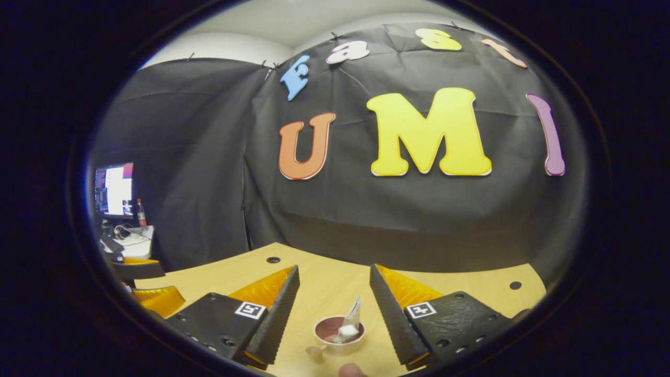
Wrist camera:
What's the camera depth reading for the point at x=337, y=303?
Approximately 0.347 meters.

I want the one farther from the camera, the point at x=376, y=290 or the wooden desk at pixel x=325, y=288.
The wooden desk at pixel x=325, y=288.

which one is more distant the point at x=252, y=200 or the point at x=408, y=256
The point at x=252, y=200.

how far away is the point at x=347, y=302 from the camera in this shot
Approximately 0.349 meters.

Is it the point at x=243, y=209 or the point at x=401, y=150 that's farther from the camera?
The point at x=243, y=209.

